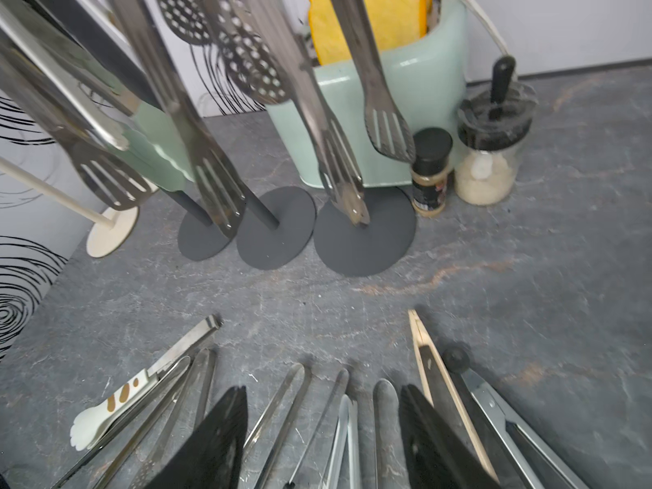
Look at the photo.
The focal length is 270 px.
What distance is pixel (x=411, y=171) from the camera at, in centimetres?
Approximately 29.2 cm.

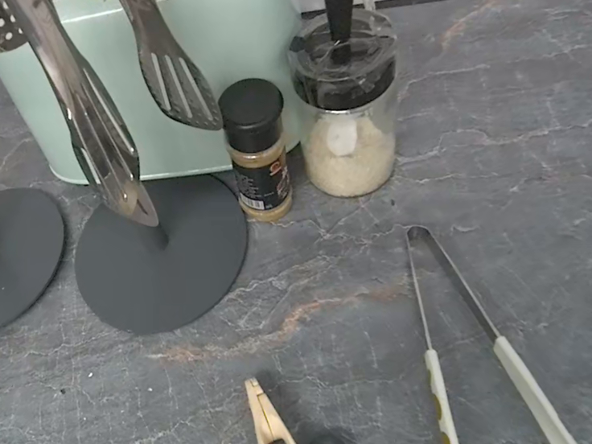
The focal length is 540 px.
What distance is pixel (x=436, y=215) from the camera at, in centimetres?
Approximately 40.7 cm.

